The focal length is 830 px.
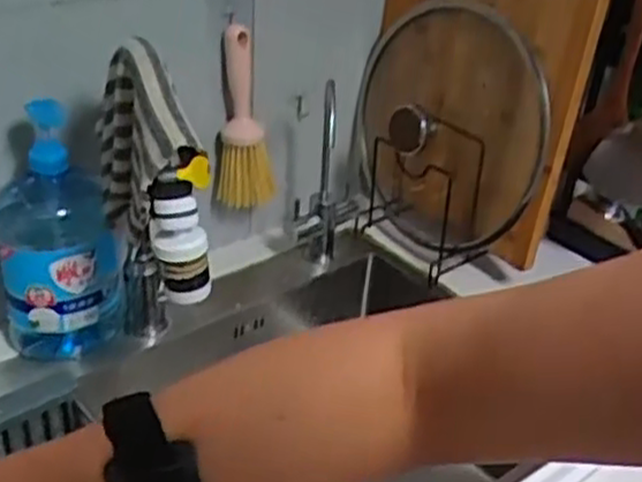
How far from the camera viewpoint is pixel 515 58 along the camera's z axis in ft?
3.05

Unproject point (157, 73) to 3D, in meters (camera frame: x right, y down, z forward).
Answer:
(-0.128, -0.132, 0.651)

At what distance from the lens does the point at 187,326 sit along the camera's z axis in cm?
94.4

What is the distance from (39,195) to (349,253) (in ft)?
1.31

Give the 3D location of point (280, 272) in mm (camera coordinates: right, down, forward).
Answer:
(-50, 40, 1035)

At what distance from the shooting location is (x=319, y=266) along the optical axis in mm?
1052

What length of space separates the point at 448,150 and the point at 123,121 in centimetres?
43.7

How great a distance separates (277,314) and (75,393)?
0.983 ft

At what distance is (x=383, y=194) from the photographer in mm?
1087

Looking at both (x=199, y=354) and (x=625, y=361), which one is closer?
(x=625, y=361)

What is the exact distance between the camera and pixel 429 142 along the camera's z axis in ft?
3.25

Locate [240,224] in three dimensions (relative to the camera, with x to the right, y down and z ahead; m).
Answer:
(-0.104, -0.022, 1.064)

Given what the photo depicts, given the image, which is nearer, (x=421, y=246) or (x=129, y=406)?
(x=129, y=406)

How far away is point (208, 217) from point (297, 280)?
0.455 ft

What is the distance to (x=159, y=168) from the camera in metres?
0.64

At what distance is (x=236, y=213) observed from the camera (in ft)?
3.40

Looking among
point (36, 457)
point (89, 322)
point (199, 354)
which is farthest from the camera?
point (199, 354)

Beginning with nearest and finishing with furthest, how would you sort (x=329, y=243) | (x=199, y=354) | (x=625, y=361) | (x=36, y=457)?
1. (x=625, y=361)
2. (x=36, y=457)
3. (x=199, y=354)
4. (x=329, y=243)

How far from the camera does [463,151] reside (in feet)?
3.29

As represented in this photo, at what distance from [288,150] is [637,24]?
1.461ft

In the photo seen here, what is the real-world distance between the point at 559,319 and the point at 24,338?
681 millimetres

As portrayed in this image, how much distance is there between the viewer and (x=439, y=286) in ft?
3.47
